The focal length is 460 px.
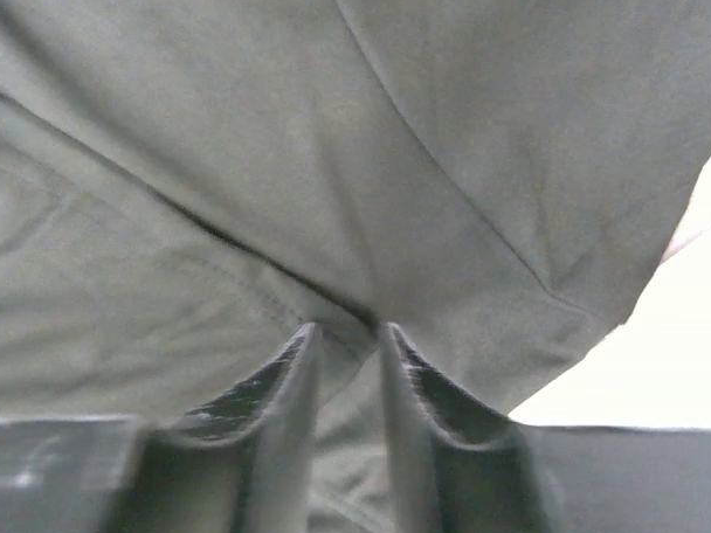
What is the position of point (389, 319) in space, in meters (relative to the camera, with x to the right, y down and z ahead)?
(0.012, 0.018, 0.157)

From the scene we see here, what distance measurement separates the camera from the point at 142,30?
11.5cm

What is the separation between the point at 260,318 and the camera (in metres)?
0.15

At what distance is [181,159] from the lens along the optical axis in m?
0.13

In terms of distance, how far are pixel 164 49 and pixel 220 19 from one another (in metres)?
0.02

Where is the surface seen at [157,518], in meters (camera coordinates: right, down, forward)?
(-0.016, 0.020, 0.036)

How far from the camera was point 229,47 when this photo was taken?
0.387 feet

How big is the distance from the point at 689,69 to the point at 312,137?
11.0 cm

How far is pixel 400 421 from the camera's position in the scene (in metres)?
0.09

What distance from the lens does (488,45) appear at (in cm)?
12.3

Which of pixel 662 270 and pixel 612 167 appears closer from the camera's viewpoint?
pixel 612 167

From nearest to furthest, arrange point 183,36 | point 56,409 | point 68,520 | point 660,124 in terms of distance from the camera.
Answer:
1. point 68,520
2. point 183,36
3. point 660,124
4. point 56,409

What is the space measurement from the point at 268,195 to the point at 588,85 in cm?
9.8

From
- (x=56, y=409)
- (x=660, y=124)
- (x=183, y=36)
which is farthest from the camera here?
(x=56, y=409)

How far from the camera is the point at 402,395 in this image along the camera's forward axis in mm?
90

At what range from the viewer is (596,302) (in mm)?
147

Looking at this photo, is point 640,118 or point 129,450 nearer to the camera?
point 129,450

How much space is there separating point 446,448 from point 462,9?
11.2 cm

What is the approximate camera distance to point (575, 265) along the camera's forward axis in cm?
14.4

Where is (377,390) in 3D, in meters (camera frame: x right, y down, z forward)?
(0.008, 0.046, 0.170)

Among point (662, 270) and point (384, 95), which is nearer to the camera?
point (384, 95)

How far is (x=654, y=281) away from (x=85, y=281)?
0.19m

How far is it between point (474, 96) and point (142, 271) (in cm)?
11.2
